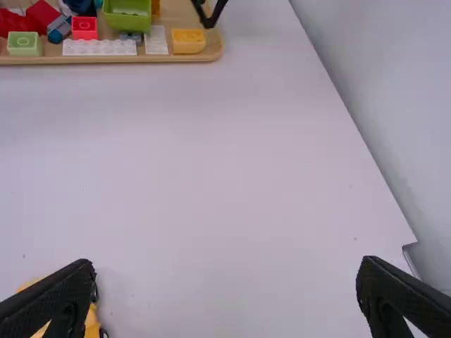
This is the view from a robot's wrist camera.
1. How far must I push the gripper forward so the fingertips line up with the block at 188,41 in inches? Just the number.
15.1
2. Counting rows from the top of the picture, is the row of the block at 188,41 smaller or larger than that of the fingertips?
smaller
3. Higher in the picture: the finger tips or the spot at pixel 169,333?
the finger tips
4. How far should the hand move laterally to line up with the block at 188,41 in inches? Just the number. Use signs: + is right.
-2.3
